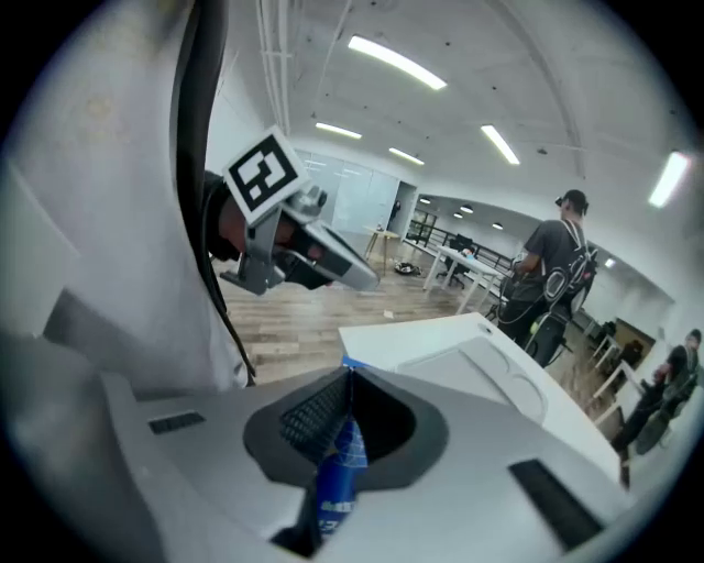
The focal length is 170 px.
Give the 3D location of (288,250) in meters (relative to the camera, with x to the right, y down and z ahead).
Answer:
(-0.065, -0.036, 0.158)

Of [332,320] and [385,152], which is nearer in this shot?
[332,320]

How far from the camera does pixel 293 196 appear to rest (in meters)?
0.14

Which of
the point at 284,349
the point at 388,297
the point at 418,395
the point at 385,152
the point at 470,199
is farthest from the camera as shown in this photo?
the point at 385,152

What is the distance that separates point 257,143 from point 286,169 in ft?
0.12

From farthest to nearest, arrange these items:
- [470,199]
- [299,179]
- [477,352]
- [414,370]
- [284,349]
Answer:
[470,199], [284,349], [477,352], [414,370], [299,179]

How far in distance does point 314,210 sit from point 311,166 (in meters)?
5.75

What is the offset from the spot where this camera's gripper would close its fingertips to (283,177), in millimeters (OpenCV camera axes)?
(-49, -139, 5)

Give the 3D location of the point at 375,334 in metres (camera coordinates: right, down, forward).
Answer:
(0.049, 0.110, 0.364)

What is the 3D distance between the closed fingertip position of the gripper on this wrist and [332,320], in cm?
147.3

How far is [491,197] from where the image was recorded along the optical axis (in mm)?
3267

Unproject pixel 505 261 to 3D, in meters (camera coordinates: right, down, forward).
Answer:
(4.283, -0.704, 3.704)

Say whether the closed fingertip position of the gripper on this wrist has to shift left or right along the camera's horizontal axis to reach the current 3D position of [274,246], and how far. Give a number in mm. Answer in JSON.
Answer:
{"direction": "left", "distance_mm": 77}

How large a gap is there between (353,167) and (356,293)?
468.5 centimetres

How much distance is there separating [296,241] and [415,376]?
0.21m

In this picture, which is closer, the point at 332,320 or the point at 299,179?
the point at 299,179

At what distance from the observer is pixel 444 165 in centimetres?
411.7

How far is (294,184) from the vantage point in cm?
11.4

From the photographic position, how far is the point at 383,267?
10.242ft

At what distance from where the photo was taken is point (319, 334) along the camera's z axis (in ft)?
4.40

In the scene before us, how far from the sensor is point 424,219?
5.37 m

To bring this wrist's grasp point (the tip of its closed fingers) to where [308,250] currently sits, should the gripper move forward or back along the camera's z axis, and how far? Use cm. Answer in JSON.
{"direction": "forward", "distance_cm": 4.8}

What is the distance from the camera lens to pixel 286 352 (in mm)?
1099

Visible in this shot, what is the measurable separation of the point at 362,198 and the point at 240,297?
506.2 cm

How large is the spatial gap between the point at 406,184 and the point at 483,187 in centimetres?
256.4

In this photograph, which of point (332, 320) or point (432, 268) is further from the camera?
point (432, 268)

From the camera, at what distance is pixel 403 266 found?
314.2 centimetres
